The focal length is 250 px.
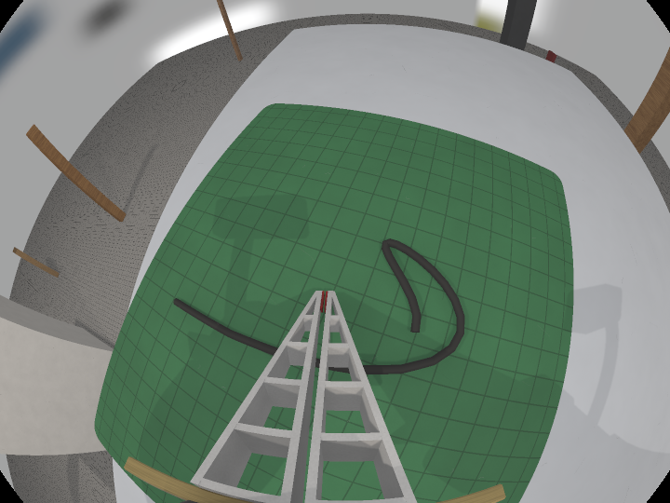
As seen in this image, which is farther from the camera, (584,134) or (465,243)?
(584,134)

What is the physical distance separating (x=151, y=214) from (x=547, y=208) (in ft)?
5.273

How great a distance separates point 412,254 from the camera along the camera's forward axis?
16.1 cm

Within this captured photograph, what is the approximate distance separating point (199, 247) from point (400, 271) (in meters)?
0.161

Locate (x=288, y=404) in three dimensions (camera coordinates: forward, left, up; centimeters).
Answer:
(9.0, 1.9, -6.4)

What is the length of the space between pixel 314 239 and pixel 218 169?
138 mm

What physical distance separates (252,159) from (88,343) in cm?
124.9

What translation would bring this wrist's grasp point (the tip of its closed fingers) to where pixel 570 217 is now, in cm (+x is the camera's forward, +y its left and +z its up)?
(0.6, -23.5, 6.0)

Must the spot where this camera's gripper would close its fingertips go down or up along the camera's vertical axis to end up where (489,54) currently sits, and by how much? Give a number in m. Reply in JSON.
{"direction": "up", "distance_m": 0.431}

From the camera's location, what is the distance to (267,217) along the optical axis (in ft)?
0.633

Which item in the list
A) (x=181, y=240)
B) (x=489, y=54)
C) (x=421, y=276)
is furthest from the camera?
(x=489, y=54)

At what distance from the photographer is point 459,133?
217mm

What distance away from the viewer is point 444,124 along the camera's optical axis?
22.5 centimetres

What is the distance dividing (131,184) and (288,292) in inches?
75.25

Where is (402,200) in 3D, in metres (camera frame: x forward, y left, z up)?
(0.186, -0.052, 0.039)

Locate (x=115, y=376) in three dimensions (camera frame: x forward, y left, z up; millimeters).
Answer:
(144, 200, -114)

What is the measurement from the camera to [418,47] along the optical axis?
334mm

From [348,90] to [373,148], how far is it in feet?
0.394

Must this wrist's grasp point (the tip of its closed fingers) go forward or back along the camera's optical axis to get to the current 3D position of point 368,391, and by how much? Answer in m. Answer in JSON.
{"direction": "back", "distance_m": 0.077}

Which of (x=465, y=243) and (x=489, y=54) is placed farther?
(x=489, y=54)

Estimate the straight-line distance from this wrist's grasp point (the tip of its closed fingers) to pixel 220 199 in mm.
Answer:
134

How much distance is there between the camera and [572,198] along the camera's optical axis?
17.1cm

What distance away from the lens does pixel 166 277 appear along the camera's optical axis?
18.1cm

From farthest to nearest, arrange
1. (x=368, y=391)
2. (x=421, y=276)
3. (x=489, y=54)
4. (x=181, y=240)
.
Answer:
1. (x=489, y=54)
2. (x=181, y=240)
3. (x=421, y=276)
4. (x=368, y=391)

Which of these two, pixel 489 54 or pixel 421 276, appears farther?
pixel 489 54

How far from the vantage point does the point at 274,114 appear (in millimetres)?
259

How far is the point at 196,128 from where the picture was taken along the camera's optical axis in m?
1.472
